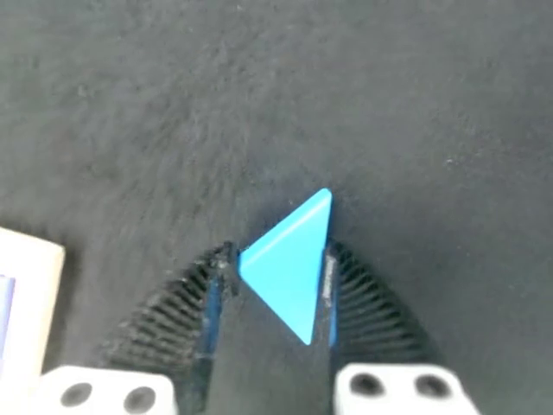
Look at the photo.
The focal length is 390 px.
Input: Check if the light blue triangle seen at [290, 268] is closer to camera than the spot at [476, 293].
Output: Yes.
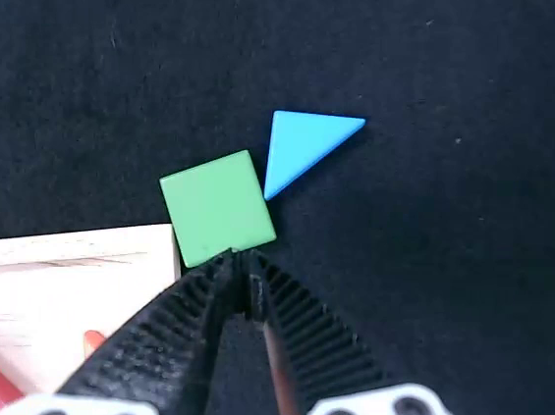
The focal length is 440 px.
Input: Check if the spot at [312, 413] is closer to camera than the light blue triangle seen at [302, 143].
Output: Yes.
